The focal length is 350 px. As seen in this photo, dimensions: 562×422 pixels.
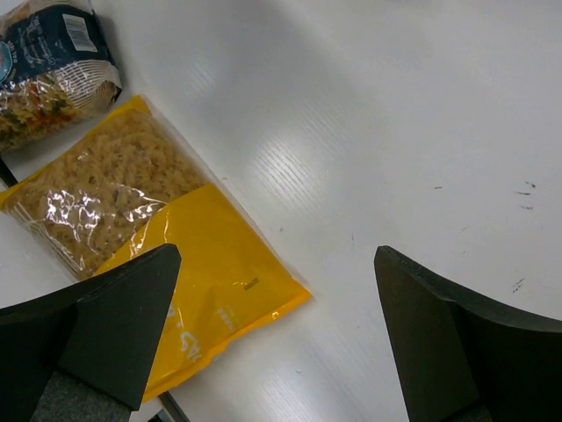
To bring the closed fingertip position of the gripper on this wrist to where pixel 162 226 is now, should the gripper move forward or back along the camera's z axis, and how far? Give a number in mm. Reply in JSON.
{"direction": "forward", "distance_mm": 156}

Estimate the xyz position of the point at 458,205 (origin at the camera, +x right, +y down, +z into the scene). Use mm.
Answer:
(165, -3, 334)

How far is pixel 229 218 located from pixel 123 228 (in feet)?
0.314

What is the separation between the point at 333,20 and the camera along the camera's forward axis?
363 millimetres

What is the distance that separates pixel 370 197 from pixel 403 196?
33mm

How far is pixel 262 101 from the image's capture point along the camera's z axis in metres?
0.363

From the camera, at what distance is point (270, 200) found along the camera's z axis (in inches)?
13.92

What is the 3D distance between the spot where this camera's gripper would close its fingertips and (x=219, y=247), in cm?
17.2

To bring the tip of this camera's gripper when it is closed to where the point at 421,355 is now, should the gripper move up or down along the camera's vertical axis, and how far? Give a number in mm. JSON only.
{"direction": "down", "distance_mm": 23}

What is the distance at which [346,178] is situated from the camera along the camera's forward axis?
347 millimetres

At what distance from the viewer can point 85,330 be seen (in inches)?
3.28

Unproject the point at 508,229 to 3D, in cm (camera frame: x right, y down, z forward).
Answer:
(21.1, 2.0, 32.7)

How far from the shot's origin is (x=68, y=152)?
326 millimetres

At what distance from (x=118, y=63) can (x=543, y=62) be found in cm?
44.7

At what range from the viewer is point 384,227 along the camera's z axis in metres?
0.339

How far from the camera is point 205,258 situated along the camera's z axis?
0.995 ft

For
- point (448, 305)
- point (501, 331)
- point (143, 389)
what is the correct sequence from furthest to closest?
1. point (143, 389)
2. point (448, 305)
3. point (501, 331)

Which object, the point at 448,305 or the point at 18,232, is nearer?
the point at 448,305

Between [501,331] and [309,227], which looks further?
[309,227]

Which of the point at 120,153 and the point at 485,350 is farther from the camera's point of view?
the point at 120,153

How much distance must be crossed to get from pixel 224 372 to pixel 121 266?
272 mm

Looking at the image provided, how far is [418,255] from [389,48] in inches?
8.37

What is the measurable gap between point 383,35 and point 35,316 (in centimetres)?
38.1

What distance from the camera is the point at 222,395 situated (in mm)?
342

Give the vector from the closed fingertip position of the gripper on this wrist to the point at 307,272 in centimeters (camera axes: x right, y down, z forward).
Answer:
(2.5, 4.5, 19.4)

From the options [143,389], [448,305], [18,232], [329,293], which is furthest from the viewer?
[18,232]

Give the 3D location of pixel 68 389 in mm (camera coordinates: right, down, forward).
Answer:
(-50, 41, 78)
